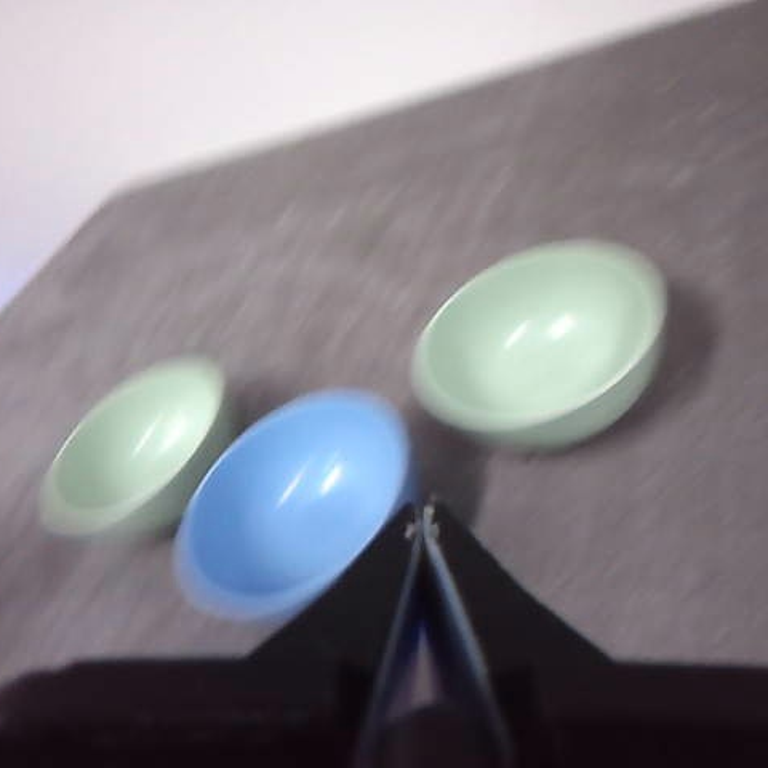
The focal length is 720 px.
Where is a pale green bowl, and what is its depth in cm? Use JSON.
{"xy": [533, 359], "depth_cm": 44.7}
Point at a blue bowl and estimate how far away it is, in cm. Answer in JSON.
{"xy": [309, 484], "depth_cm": 44.7}
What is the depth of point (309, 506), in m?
0.44
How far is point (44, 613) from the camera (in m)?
0.49
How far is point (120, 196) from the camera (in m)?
1.05
